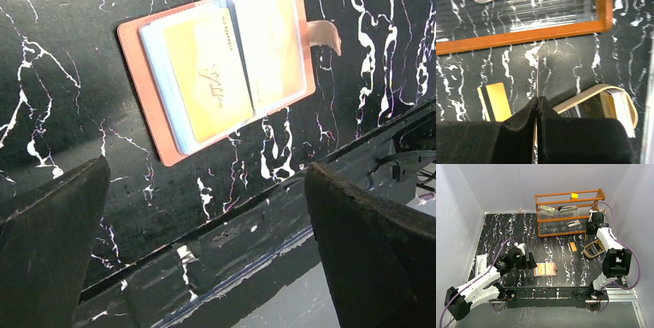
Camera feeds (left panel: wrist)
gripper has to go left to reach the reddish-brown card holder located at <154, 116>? Yes.
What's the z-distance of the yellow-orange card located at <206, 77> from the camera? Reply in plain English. I'd say 239 mm.
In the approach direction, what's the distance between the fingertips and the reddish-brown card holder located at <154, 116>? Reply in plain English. Estimated 73 mm.
